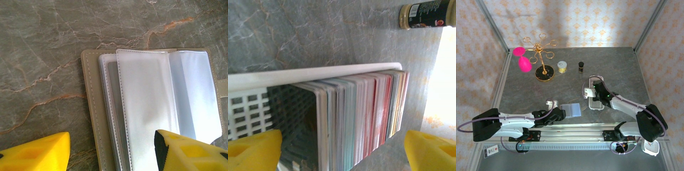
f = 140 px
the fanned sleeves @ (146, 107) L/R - Right.
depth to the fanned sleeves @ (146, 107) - 11 cm.
